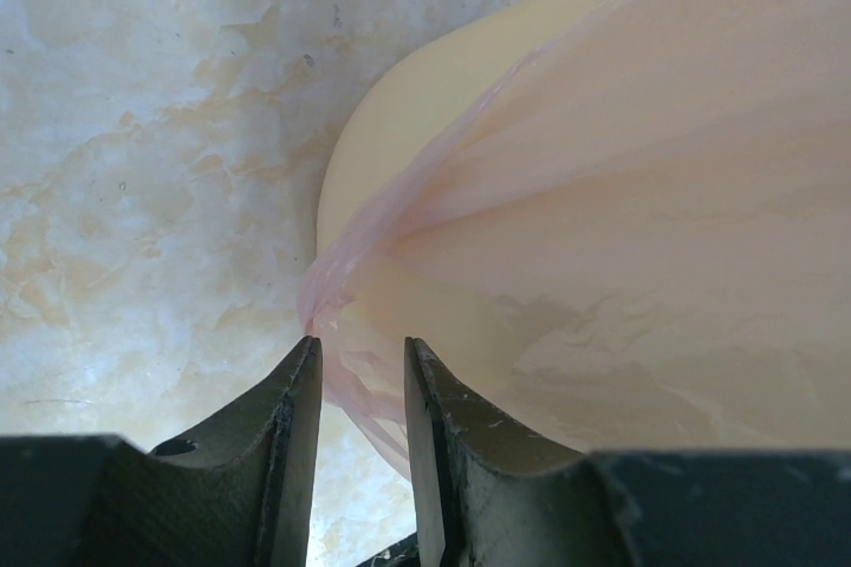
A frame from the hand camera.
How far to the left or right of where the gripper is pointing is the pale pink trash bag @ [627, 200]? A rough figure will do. 7 cm right
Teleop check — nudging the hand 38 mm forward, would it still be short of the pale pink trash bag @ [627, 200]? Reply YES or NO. NO
